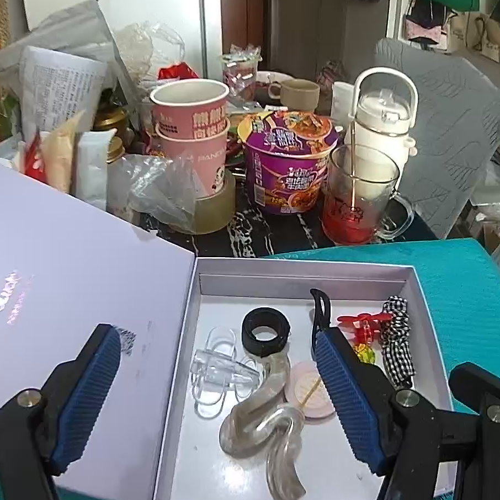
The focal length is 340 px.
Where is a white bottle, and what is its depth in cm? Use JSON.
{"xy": [385, 132], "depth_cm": 39.5}
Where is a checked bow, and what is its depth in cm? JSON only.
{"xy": [397, 341], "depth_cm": 27.2}
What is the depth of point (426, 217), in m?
0.622
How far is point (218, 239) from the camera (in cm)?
43.4
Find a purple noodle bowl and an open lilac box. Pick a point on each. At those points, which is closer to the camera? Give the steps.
Purple noodle bowl: at (291, 159), depth ≈ 39.1 cm
Open lilac box: at (435, 352), depth ≈ 23.6 cm
Compare the depths: 23.6 < 39.1
Closer to the camera: open lilac box
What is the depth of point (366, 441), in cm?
6.7
